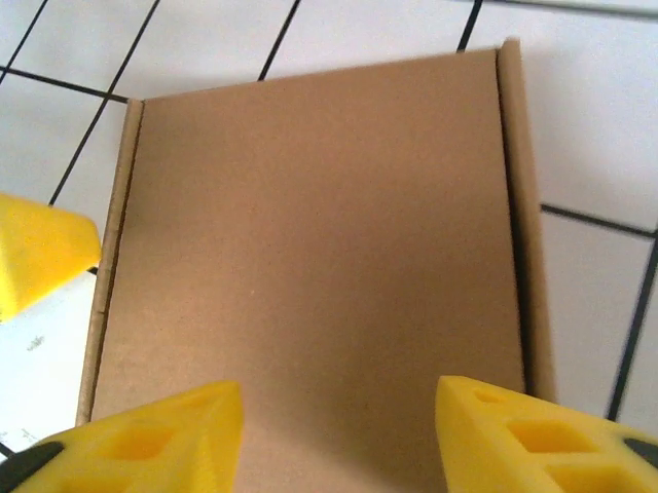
Operator: What distance is the lid seen at (320, 227) from the camera at?
A. 137 mm B. 80 mm C. 237 mm
Robot: A. 137 mm
Operator: What is the distance between the camera and the surface at (491, 190)?
A. 428 mm B. 125 mm C. 231 mm
Robot: B. 125 mm
Operator: Distance, the surface at (599, 430) to the lid seen at (320, 227)?
A. 46 mm B. 94 mm
Robot: B. 94 mm
Operator: Camera-to-surface at (599, 430) range?
A. 122 mm B. 231 mm C. 435 mm D. 65 mm
Robot: D. 65 mm
Operator: The surface at (380, 30) or the surface at (579, 224), farther from camera?
A. the surface at (380, 30) B. the surface at (579, 224)
Robot: A. the surface at (380, 30)
